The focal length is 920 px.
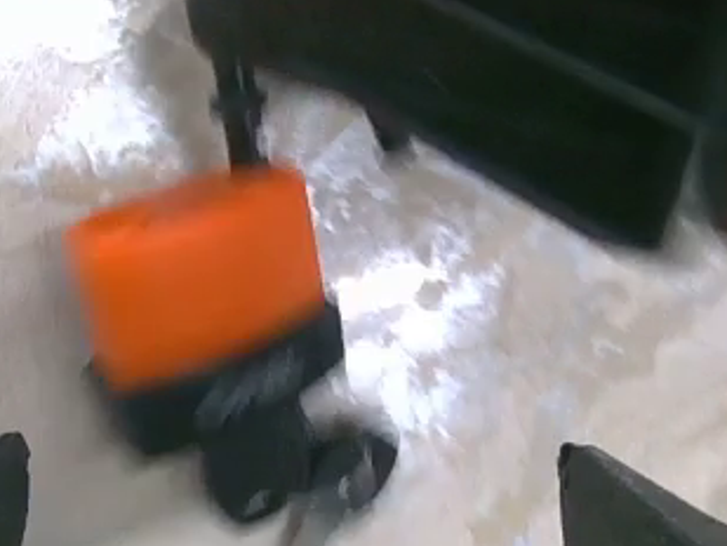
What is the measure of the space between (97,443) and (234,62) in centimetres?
7.8

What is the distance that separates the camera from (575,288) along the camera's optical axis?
0.719 feet

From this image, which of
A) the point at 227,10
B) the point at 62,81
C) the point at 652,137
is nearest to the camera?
the point at 652,137

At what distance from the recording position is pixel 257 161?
0.177 meters

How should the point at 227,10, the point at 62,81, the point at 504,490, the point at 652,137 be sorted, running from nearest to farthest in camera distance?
the point at 652,137 → the point at 227,10 → the point at 62,81 → the point at 504,490

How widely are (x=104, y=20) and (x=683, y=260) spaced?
149mm

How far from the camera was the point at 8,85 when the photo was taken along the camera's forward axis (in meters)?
0.163

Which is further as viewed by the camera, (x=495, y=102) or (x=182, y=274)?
(x=182, y=274)

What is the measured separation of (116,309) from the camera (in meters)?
0.153

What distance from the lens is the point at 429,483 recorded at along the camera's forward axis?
0.688 feet

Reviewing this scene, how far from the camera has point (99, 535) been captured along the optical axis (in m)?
0.180

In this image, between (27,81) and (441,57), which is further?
(27,81)

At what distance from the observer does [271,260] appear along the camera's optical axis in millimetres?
163

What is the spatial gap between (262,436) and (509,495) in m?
0.078

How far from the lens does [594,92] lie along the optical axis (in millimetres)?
115

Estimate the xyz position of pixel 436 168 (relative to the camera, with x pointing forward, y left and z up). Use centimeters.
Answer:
(20.0, -1.6, 2.2)

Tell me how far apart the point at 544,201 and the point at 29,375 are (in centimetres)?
10.2

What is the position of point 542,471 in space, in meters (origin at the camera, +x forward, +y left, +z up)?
(0.223, -0.043, -0.048)

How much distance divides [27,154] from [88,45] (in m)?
0.023

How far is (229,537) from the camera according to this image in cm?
19.1

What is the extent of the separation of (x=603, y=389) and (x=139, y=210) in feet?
0.409

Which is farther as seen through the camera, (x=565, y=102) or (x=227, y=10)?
(x=227, y=10)

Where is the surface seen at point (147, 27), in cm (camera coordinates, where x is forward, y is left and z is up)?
(17.2, 4.0, 4.6)
